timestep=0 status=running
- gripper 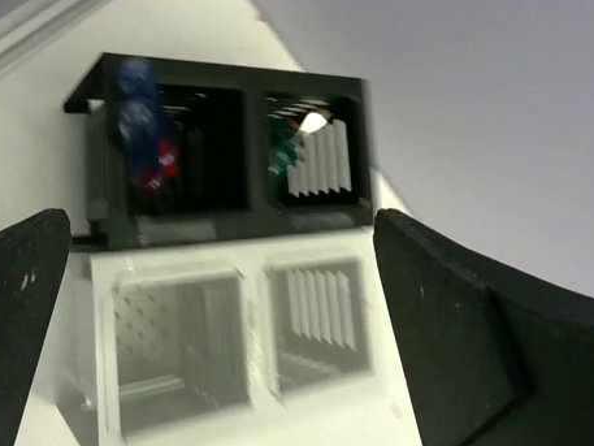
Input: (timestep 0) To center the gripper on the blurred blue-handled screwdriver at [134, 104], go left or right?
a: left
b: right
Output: a
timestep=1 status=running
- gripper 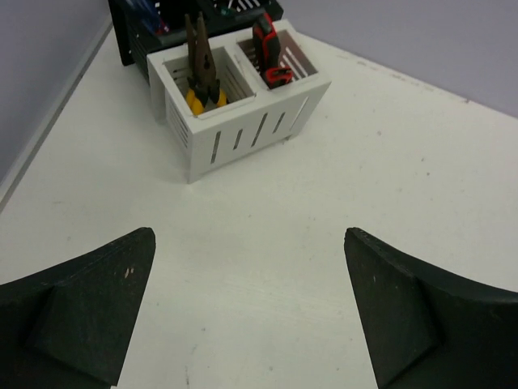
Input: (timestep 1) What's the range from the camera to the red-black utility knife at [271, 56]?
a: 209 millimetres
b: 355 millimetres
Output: b
